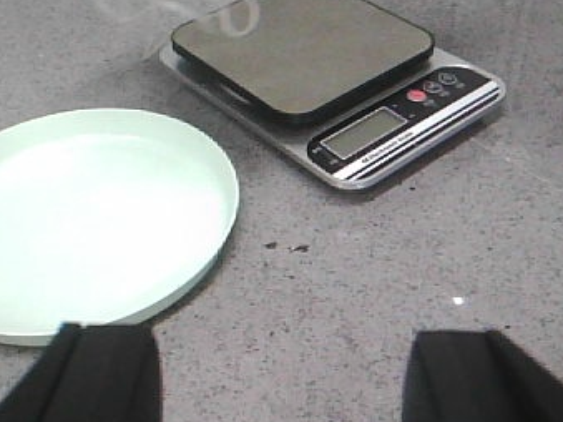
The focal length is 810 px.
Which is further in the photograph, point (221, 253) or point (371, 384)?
point (221, 253)

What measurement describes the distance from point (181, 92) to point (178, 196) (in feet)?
0.394

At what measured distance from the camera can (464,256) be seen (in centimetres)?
43.4

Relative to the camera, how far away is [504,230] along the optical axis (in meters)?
0.448

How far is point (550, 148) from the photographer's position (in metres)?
0.500

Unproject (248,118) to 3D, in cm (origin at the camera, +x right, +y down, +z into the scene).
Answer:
(-2.0, -5.7, 49.8)

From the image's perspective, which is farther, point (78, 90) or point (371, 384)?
point (78, 90)

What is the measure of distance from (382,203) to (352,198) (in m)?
0.017

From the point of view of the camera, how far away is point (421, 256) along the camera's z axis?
435 mm

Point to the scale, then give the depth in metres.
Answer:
(328,72), 0.508 metres

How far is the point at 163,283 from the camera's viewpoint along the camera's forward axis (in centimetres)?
41.7

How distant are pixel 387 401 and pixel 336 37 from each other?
0.264 meters

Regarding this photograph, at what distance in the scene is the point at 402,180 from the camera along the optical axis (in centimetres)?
48.3

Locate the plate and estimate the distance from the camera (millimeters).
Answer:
(72, 221), 461 millimeters

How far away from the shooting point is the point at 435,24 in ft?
2.037

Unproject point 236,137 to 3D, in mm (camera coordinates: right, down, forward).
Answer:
(-29, -47, 518)

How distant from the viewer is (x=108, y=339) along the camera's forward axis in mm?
105

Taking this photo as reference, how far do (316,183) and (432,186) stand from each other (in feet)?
0.224

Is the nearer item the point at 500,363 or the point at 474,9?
the point at 500,363
